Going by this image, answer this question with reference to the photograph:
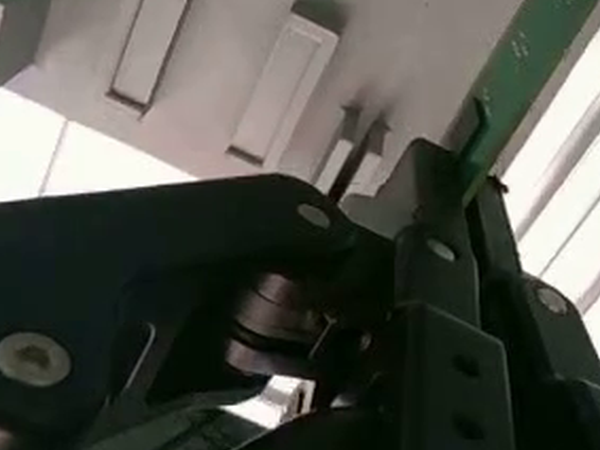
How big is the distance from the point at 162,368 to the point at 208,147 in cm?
19.7

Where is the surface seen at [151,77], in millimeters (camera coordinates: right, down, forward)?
(-48, -48, 282)

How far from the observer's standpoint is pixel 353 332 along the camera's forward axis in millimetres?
117

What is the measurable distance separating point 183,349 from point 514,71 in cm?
8.5

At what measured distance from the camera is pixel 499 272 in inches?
5.39

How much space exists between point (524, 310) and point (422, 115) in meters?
0.165

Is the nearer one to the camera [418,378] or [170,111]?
[418,378]

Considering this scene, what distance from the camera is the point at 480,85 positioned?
16.3cm

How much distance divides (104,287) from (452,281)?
0.165 ft

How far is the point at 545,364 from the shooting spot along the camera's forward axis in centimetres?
11.1

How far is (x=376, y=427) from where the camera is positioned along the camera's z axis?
8.8cm

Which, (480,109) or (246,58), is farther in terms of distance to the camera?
(246,58)

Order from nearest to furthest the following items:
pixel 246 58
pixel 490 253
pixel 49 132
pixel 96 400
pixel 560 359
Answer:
pixel 96 400, pixel 560 359, pixel 490 253, pixel 246 58, pixel 49 132

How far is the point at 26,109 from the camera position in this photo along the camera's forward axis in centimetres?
31.1

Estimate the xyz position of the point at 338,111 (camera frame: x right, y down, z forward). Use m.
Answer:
(0.013, -0.038, 0.284)

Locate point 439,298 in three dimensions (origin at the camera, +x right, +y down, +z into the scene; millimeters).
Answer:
(19, 10, 111)

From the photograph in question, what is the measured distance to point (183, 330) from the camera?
0.352 feet

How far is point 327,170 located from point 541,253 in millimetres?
94

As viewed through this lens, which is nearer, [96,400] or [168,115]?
[96,400]

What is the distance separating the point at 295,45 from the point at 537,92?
5.11 inches

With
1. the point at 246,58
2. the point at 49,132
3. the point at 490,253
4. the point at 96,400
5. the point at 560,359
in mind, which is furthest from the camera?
the point at 49,132

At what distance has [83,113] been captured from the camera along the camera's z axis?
30.0 cm

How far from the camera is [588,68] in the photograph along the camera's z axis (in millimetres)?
273
